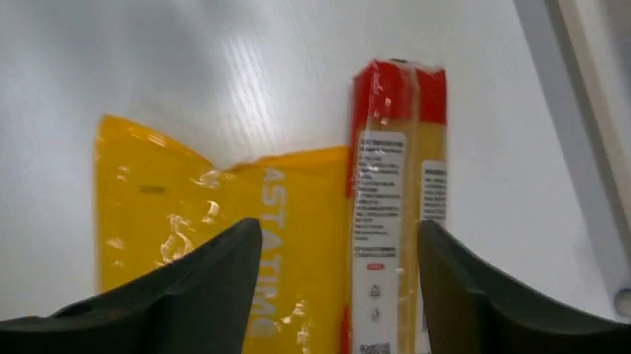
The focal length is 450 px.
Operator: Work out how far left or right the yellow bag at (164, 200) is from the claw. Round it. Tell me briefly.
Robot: Roughly 4 inches to the left.
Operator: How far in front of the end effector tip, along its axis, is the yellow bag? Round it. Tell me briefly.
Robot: Approximately 3 inches.
